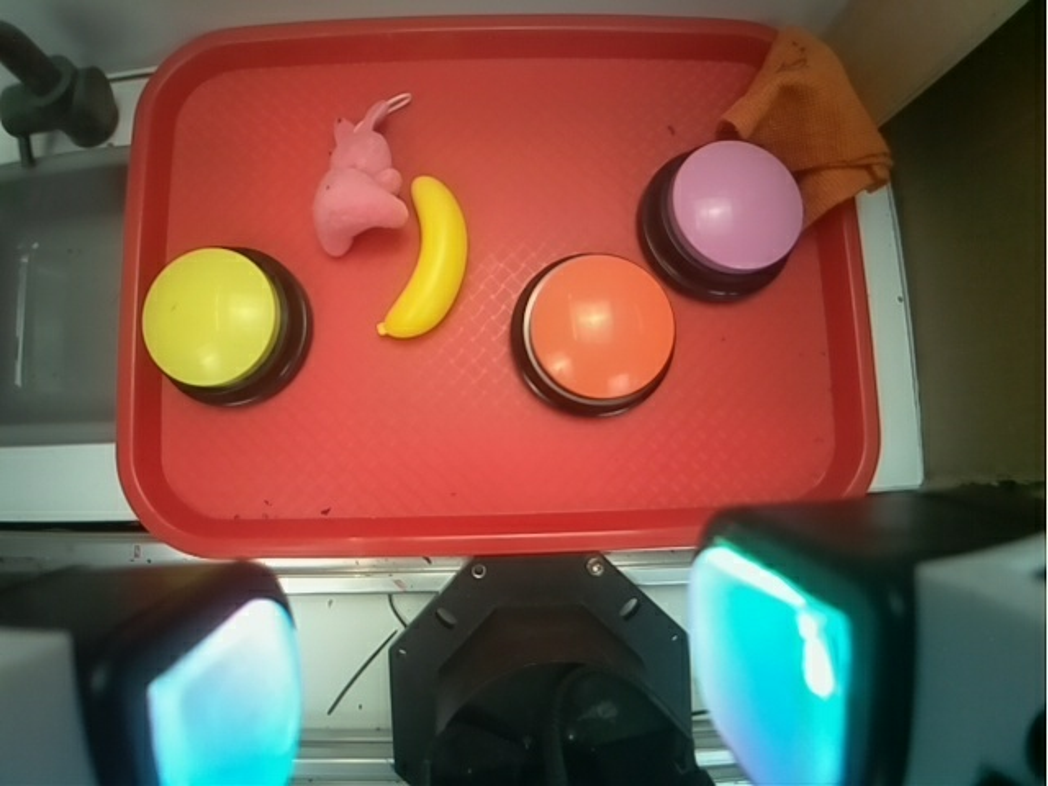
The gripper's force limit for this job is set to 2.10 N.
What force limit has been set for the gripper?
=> 2.10 N
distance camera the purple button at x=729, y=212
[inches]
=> Roughly 10.5 in
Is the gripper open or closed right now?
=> Open
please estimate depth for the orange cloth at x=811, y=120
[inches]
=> Roughly 10.3 in
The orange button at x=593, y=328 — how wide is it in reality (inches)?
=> Roughly 3.2 in
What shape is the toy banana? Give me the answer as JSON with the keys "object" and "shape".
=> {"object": "toy banana", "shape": "curved crescent"}
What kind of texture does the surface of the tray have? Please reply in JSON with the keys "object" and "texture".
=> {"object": "tray", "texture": "fine crisscross diamond pattern"}
